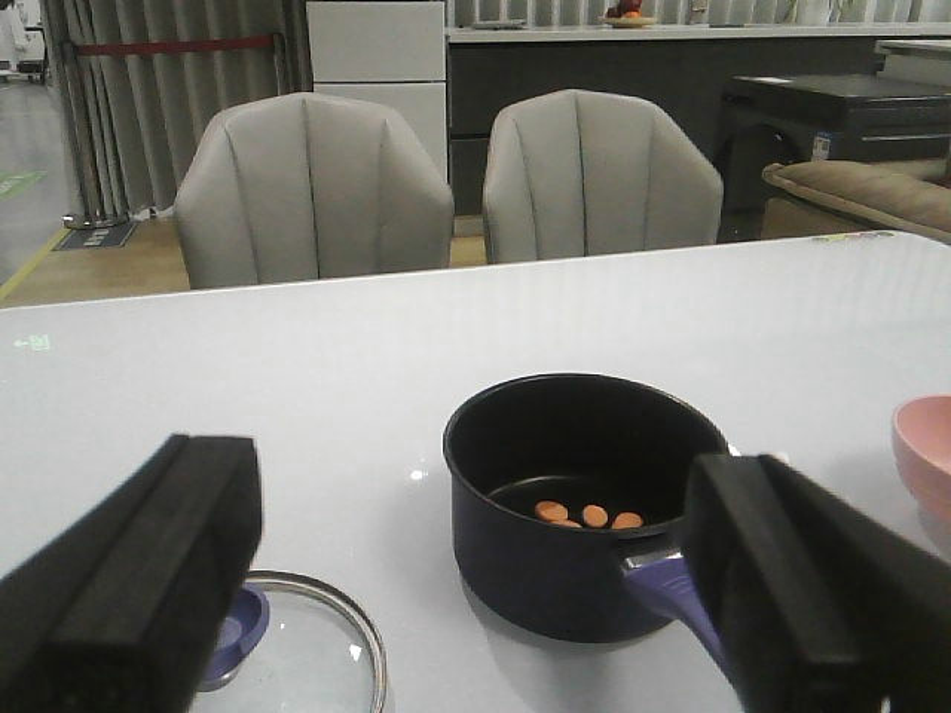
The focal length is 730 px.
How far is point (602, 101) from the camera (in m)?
1.46
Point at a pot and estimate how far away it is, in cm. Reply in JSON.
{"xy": [580, 498], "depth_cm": 51.8}
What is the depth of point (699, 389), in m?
0.67
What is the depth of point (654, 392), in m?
0.48
